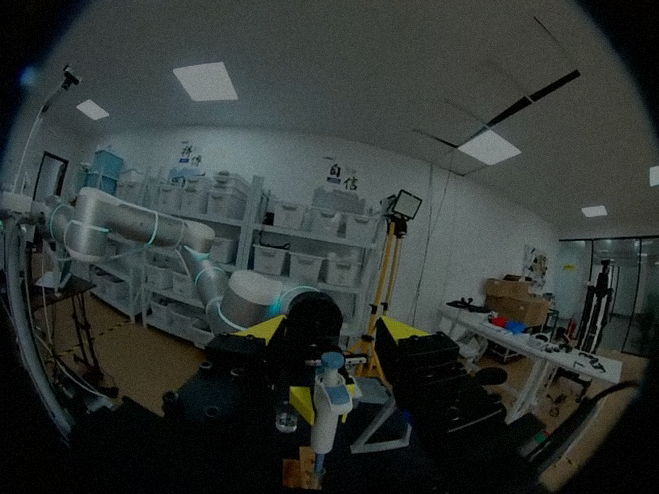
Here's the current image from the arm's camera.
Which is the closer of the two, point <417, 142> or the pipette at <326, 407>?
pipette at <326, 407>

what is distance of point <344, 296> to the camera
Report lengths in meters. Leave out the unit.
2.41

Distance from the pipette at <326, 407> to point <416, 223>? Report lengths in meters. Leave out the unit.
2.69

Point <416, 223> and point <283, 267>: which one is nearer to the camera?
point <283, 267>

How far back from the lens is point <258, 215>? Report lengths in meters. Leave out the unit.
2.00

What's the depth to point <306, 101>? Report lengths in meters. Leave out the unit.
1.81

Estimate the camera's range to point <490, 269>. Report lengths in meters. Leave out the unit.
2.81

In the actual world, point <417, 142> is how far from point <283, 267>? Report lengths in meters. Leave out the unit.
2.00

